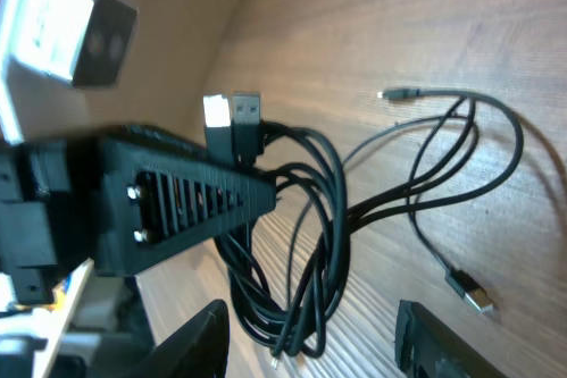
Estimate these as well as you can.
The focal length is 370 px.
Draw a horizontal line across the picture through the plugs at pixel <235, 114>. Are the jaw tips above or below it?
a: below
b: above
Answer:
a
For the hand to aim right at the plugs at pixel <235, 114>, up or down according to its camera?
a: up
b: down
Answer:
a
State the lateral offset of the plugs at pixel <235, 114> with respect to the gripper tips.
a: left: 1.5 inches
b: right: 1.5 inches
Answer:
a
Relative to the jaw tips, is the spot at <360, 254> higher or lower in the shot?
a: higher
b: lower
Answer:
a
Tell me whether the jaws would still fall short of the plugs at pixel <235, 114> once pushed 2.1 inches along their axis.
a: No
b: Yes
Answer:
b
